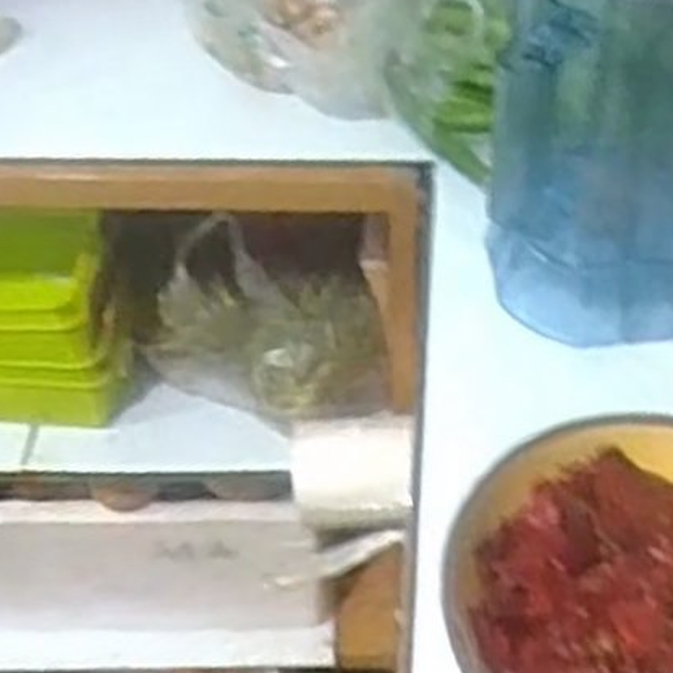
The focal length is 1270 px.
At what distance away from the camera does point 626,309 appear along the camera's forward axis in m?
0.747

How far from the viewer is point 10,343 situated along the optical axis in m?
1.029

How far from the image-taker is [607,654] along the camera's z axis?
531 millimetres

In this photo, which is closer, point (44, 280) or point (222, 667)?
point (44, 280)

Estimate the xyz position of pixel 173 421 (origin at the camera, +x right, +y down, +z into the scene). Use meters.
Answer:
(-0.139, 0.071, 1.121)

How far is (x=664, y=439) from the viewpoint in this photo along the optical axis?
24.02 inches

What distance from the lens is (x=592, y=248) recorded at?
0.726 m

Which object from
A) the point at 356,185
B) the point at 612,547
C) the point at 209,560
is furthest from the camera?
the point at 209,560

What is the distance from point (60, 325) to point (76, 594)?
410 mm

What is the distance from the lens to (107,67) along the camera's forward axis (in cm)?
94.7

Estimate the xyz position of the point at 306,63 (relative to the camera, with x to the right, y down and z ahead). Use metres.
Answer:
(-0.021, -0.192, 0.882)

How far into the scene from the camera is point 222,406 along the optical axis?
110.1 cm

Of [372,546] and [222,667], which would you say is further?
[222,667]

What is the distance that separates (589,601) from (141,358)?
64.5 centimetres

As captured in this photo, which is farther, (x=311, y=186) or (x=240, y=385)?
(x=240, y=385)

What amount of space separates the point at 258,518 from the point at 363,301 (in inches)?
10.60

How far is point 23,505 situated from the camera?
1.217 metres

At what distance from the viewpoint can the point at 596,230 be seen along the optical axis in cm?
73.0

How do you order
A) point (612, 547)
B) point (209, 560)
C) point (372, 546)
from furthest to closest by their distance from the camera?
point (209, 560) > point (372, 546) > point (612, 547)

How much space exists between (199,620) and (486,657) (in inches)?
32.31

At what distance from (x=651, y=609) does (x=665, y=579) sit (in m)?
0.020

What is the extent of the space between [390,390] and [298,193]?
19.9 cm

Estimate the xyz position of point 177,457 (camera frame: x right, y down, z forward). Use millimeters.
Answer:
(-134, 100, 1107)
